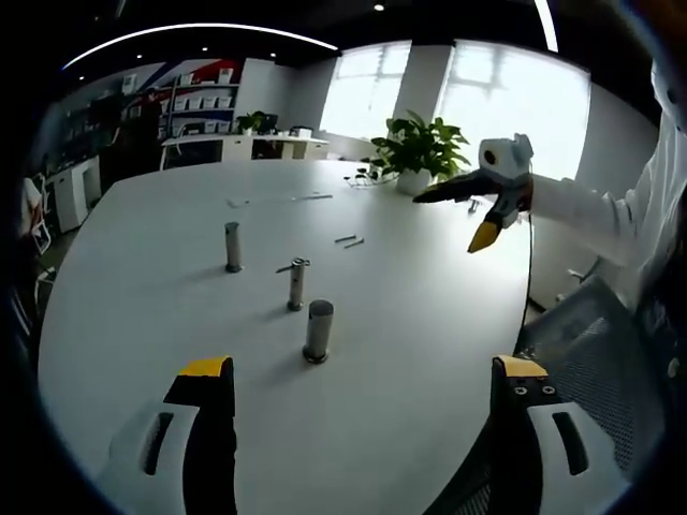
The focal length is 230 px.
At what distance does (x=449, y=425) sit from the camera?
16.0 centimetres

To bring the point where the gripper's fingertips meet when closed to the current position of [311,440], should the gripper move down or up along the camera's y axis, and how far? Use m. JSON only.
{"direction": "down", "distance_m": 0.079}

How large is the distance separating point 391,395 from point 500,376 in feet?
0.43

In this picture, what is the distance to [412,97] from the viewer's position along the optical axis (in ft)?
7.56

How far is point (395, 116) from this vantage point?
8.417 feet

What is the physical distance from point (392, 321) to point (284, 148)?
3.62 metres

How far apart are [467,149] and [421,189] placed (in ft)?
6.11

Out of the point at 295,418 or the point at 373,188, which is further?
the point at 373,188

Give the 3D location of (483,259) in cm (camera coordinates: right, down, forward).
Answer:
(31.8, -0.7, 51.6)

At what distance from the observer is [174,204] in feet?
1.30

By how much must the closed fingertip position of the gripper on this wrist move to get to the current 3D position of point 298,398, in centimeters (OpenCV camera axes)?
(-5.3, 5.7, 4.7)

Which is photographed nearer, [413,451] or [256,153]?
[413,451]

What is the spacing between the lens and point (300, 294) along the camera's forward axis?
241 millimetres

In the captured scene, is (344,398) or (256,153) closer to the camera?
(344,398)

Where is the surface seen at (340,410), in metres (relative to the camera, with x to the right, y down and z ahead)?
(-0.015, 0.125, 0.162)

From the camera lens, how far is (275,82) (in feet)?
12.07

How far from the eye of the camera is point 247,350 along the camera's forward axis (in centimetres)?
18.7

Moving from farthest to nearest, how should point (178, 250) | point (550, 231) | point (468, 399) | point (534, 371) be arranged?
point (550, 231), point (178, 250), point (468, 399), point (534, 371)

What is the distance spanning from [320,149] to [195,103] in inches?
121.83

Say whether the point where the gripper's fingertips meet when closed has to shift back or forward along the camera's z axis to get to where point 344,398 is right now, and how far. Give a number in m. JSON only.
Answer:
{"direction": "forward", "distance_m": 0.057}

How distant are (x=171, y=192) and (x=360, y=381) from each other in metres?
0.66

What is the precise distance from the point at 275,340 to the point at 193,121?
5.18 meters

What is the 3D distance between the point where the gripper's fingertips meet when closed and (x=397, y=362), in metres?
0.12

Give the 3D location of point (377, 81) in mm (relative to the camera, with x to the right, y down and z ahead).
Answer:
(297, -2805, 2700)

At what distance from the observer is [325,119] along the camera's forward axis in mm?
3635

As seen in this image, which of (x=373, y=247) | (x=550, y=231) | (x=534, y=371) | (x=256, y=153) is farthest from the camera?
(x=256, y=153)

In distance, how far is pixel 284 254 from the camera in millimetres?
337
